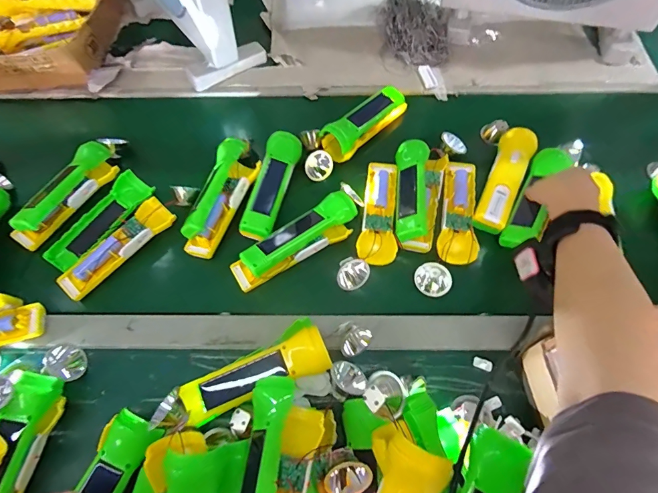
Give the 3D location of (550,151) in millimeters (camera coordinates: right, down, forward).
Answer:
(318, -137, 541)

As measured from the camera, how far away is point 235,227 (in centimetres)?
53.0

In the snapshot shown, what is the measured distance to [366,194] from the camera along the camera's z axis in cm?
53.3

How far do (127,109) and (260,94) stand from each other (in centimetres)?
23.0

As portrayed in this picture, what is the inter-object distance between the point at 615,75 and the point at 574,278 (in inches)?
22.48

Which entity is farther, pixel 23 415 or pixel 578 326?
pixel 23 415

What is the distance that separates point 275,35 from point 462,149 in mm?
424

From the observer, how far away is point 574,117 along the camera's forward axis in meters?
0.653

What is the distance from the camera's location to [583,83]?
662 mm

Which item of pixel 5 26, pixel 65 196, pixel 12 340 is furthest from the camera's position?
pixel 5 26

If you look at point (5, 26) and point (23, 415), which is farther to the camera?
point (5, 26)

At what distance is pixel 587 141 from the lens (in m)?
0.645

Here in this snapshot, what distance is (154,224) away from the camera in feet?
1.672

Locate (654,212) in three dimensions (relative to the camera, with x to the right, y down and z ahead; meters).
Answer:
(0.474, -0.049, 0.549)

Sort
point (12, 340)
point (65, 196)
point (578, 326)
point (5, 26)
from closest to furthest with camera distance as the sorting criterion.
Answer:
point (578, 326) → point (12, 340) → point (65, 196) → point (5, 26)

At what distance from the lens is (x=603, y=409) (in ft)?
0.731

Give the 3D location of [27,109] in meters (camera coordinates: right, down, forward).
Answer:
(-0.537, -0.245, 0.671)

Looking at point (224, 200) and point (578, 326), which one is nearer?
point (578, 326)

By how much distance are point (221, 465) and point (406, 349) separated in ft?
0.767

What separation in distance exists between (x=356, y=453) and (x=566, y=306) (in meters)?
0.235

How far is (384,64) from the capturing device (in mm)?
701

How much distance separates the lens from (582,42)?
0.713 m

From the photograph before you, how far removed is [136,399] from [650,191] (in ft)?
2.456
